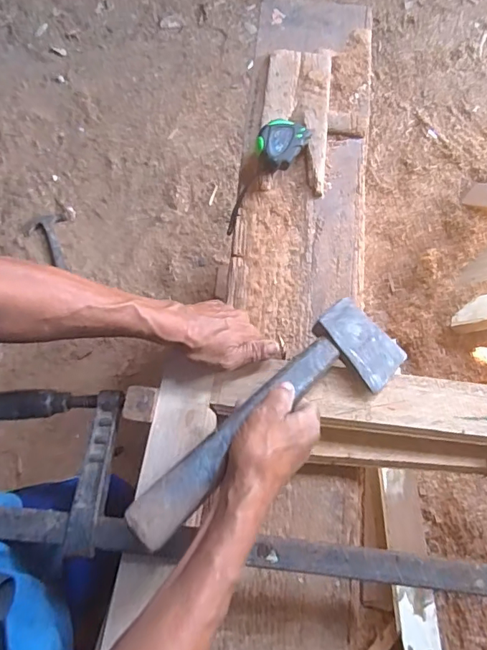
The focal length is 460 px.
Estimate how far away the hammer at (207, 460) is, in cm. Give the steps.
Edge pixels: (148, 551), (377, 324)
Physical size across the view ≈ 34.2 cm
Size in pixels = sqrt((377 - 148)^2 + (551 - 324)^2) = 322 px
Distance from the camera = focal length * physical size / size in pixels = 460 * 34.2 / 322 = 48.9 cm
